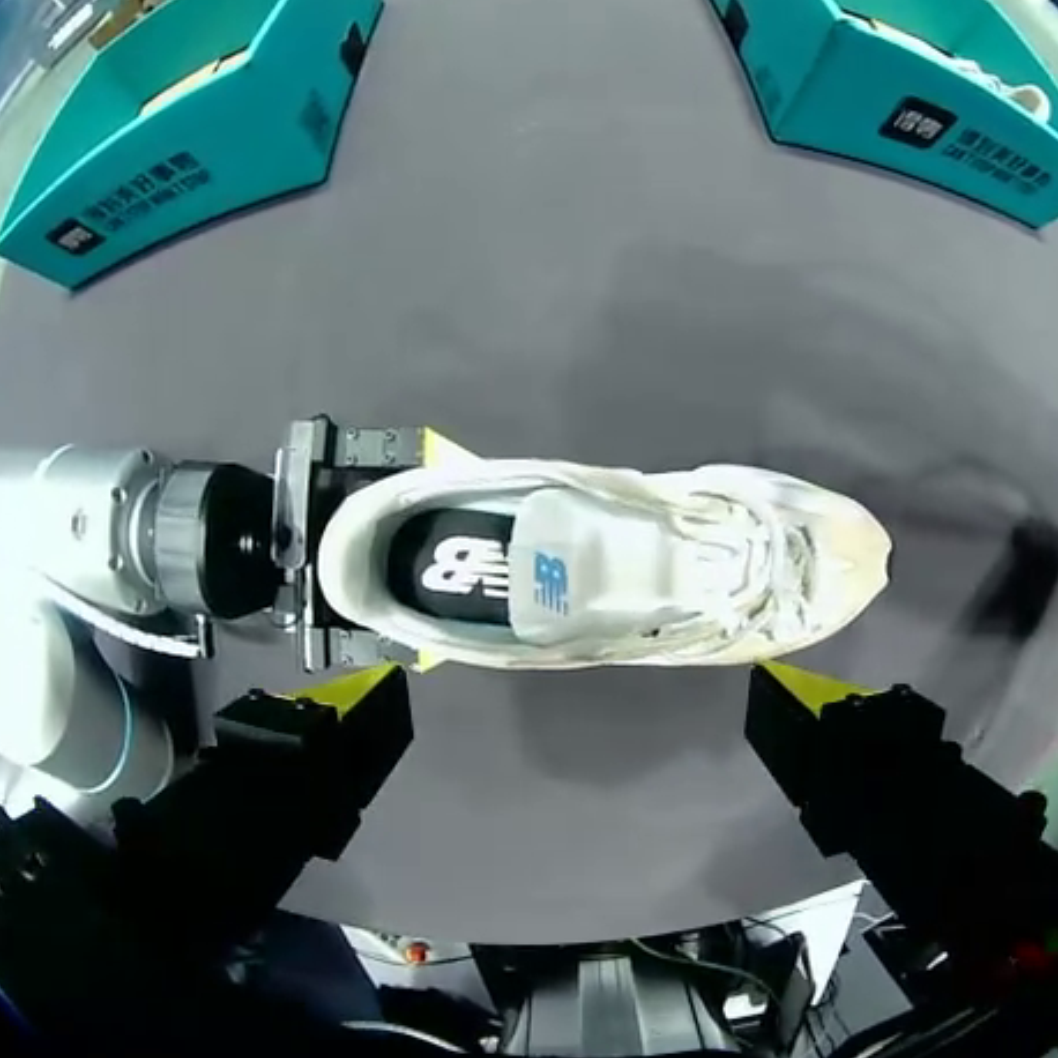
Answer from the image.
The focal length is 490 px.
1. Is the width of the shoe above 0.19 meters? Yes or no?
no
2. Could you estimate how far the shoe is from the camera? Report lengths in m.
approximately 0.201 meters
